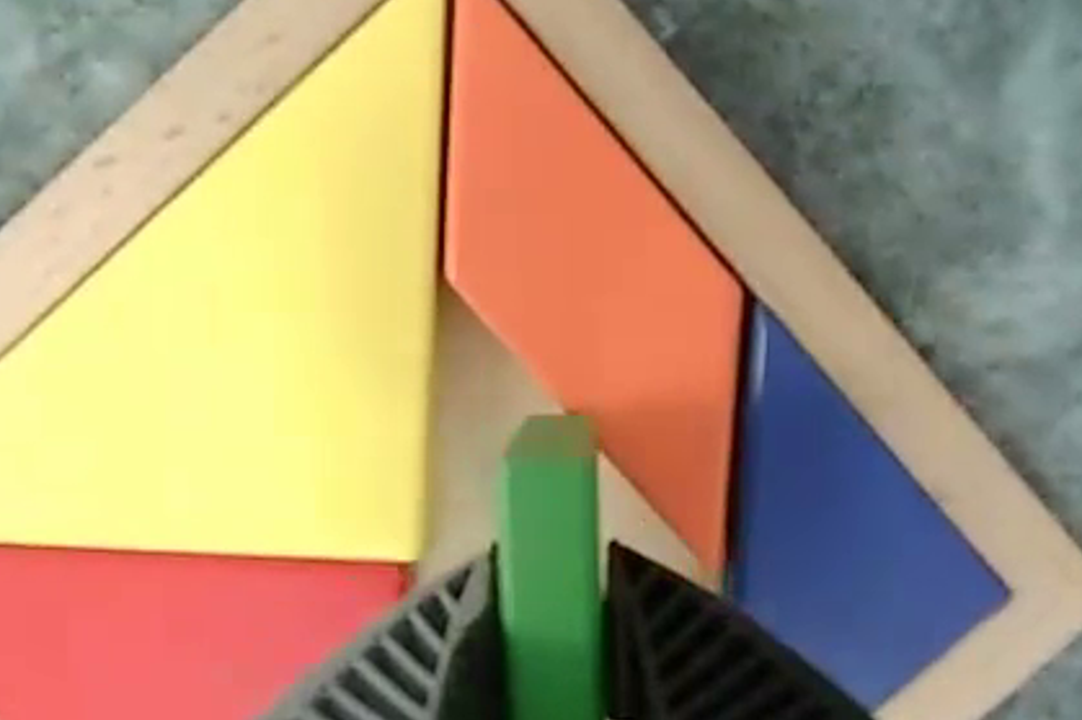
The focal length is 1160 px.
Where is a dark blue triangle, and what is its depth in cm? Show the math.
Pixel: (840, 514)
Edges: (729, 582), (886, 447)
Size in the image = sqrt((886 - 729)^2 + (582 - 447)^2) = 207 px
Real size: about 2.5 cm
Depth = focal length * real size / size in the image = 1160 * 2.5 / 207 = 14.0 cm
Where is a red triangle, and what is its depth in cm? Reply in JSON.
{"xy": [107, 659], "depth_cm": 13.8}
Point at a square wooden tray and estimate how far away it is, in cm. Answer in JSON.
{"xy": [670, 153], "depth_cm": 13.3}
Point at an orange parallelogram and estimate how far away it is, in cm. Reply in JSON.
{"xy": [595, 259], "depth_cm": 13.5}
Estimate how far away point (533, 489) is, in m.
0.103
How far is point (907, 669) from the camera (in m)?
0.145
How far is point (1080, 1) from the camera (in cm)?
14.3
